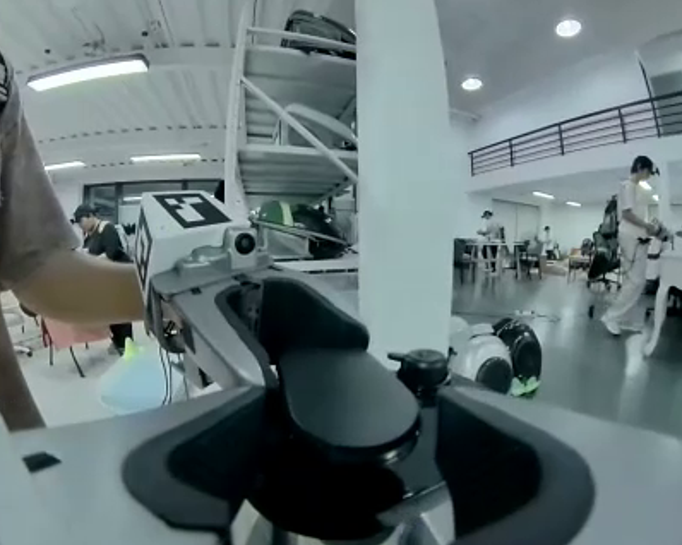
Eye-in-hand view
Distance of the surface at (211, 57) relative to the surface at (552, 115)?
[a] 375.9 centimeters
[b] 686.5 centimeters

b

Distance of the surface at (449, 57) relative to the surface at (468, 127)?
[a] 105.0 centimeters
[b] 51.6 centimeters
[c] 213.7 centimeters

c

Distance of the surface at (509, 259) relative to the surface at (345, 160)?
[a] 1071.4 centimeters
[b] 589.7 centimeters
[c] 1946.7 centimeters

b

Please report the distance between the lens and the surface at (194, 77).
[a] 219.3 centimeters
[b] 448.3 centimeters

a

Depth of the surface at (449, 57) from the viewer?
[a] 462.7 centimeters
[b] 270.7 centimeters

a

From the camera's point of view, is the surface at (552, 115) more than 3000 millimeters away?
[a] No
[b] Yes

b

